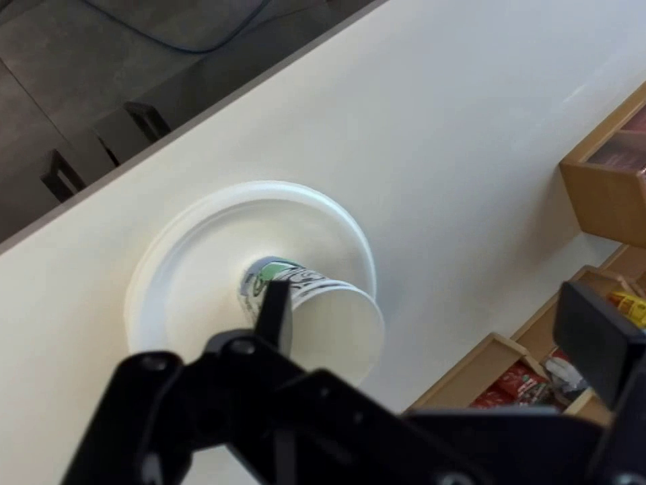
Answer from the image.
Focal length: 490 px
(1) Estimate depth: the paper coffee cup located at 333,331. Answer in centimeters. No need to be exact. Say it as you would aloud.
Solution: Thirty-five centimetres.
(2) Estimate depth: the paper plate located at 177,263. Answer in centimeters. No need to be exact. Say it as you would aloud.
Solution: Forty centimetres.
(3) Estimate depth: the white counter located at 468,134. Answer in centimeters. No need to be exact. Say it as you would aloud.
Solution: Fifty centimetres.
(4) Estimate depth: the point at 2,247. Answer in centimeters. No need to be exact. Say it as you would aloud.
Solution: Thirty-six centimetres.
